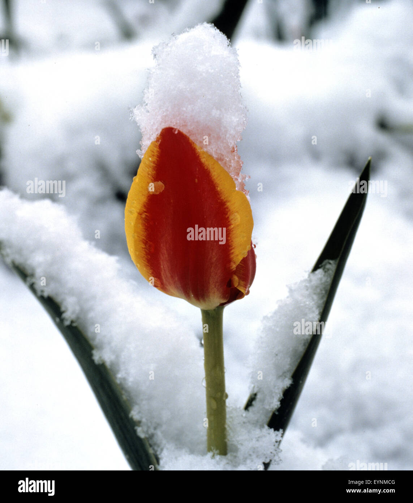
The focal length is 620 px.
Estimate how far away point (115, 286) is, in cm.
28.6
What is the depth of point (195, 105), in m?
0.186
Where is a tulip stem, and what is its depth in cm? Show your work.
Position in the image: (215, 380)
Opposite edges: (212, 309), (218, 453)
Size in pixels = √((218 − 212)² + (453 − 309)²) = 144 px
Physical size ≈ 5.0 cm
Depth = focal length × physical size ÷ size in pixels = 620 × 5.0 ÷ 144 = 21.5 cm
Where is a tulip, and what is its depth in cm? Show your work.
Position in the image: (193, 245)
Opposite edges: (170, 127), (226, 451)
Size in pixels = √((226 − 170)² + (451 − 127)²) = 329 px
Physical size ≈ 9.9 cm
Depth = focal length × physical size ÷ size in pixels = 620 × 9.9 ÷ 329 = 18.7 cm
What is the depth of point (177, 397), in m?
0.258
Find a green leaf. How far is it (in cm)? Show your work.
Position in the image: (330, 253)
Opposite edges: (267, 464), (370, 157)
Size in pixels = √((370 − 267)² + (464 − 157)²) = 324 px
Physical size ≈ 12.6 cm
Depth = focal length × physical size ÷ size in pixels = 620 × 12.6 ÷ 324 = 24.1 cm
